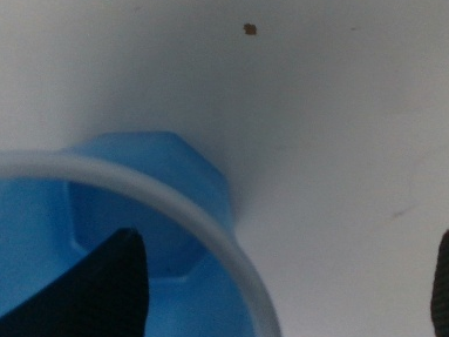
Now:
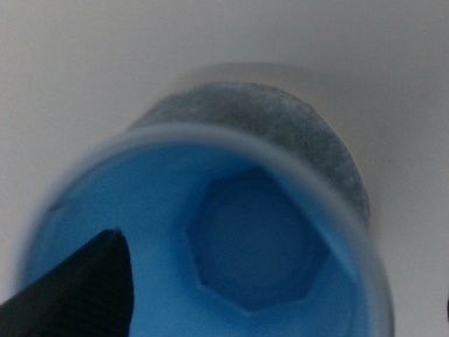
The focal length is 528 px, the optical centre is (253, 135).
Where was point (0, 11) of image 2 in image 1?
out of view
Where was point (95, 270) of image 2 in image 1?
on the gripper
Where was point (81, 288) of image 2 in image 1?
on the gripper
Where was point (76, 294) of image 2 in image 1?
on the gripper
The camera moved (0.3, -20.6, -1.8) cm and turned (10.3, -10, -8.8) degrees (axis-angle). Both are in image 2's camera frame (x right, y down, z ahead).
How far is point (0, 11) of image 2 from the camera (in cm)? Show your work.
Match in image 1: out of view, so can't triangulate
Estimated depth ~ 18.5 cm
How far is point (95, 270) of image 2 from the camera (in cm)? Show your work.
Match in image 1: it moves with the camera, so can't triangulate
Estimated depth ~ 9.8 cm
